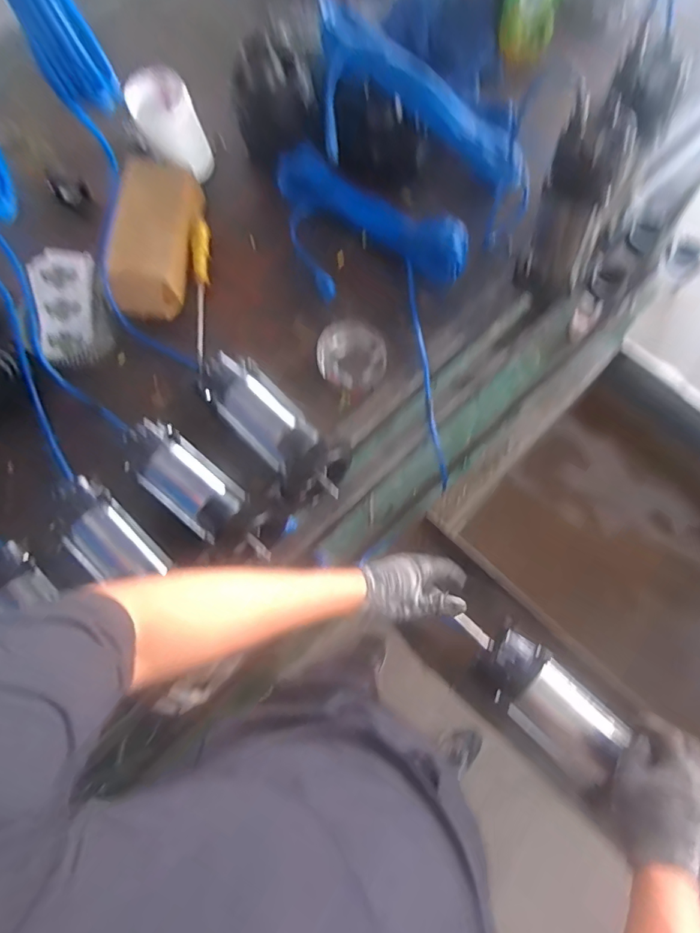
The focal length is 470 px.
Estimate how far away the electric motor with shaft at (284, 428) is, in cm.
65.0
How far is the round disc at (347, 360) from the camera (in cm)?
75.0
